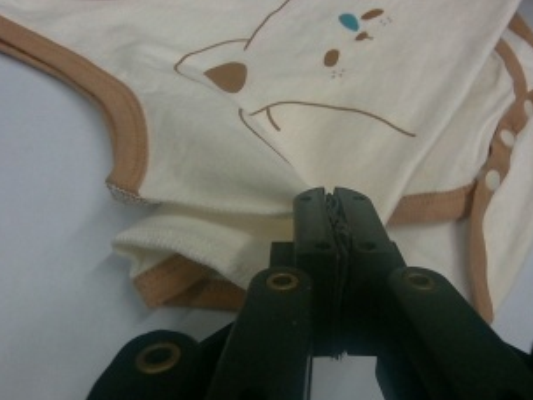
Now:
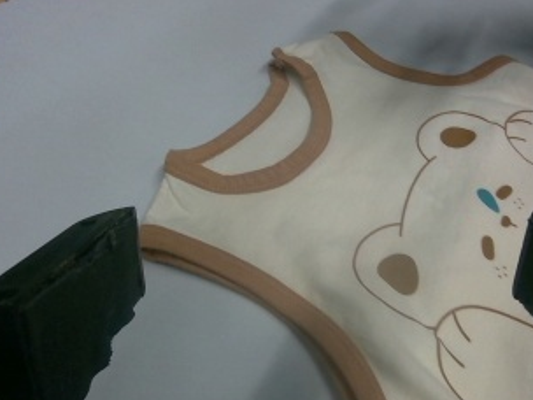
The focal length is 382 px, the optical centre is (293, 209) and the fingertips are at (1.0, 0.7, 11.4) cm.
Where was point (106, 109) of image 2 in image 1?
out of view
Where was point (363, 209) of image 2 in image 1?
[213, 24]
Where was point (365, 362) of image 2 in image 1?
[144, 126]
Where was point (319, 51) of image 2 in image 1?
out of view
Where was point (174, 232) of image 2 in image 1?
out of view
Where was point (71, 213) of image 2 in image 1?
out of view
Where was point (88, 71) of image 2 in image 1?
out of view
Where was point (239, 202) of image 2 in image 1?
[78, 2]
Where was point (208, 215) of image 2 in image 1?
[40, 9]
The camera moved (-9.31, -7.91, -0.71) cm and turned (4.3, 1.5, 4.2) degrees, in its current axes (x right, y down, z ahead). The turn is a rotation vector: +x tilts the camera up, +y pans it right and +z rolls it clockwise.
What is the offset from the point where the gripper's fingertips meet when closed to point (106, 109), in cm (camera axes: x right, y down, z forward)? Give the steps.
In image 1: out of view, so can't triangulate
Depth by eye ≈ 23.2 cm
Right of the camera = (x - centre x) * depth / focal length = (106 - 293) * 23.2 / 382 = -11.4 cm
Down from the camera = (y - centre y) * depth / focal length = (109 - 209) * 23.2 / 382 = -6.1 cm
From the fingertips = (right, down, depth) - fingertips = (-11.4, -6.1, 23.2) - (1.0, 0.7, 11.4) = (-12.4, -6.8, 11.8) cm
If I closed now, would that point be between the fingertips? no
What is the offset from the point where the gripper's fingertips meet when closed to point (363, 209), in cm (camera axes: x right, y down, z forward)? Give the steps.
In image 1: (213, 24)
Lens distortion: small
With the camera's turn undone = (213, 24) rotated by (-4.3, -1.5, -4.2) degrees = (193, 64)
Parallax in x = 193 - 363 = -170 px
Pixels from centre = 193 - 293 = -100 px
Depth = (focal length * move right - pixels from centre * move ahead) / parallax = (382 * (-9.31) - (-100) * (-0.71)) / (-170) = (-3556.42 - 71) / (-170) = -3627.42 / (-170) = 21.3 cm
Right of the camera = (x - centre x) * depth / focal length = (363 - 293) * 21.3 / 382 = 3.9 cm
Down from the camera = (y - centre y) * depth / focal length = (209 - 209) * 21.3 / 382 = 0.0 cm
From the fingertips = (right, down, depth) - fingertips = (3.9, 0.0, 21.3) - (1.0, 0.7, 11.4) = (2.9, -0.7, 9.9) cm
If I closed now, would that point be between the fingertips? no
